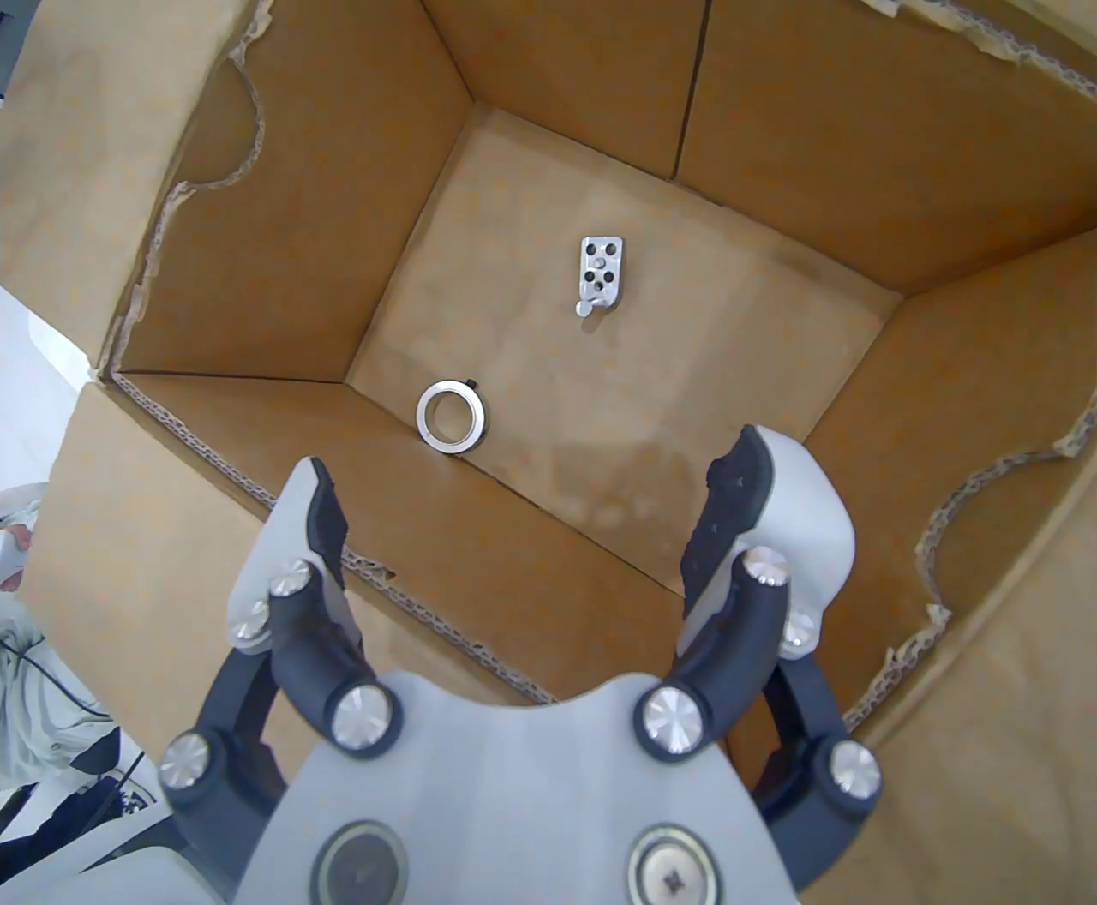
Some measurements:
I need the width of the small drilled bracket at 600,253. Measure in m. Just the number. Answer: 0.025
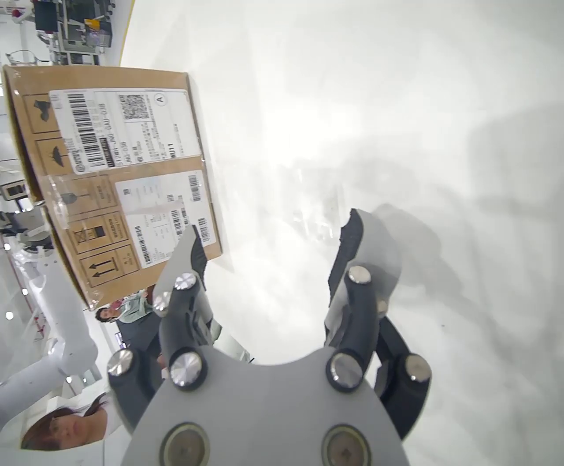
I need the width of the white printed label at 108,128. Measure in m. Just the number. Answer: 0.074
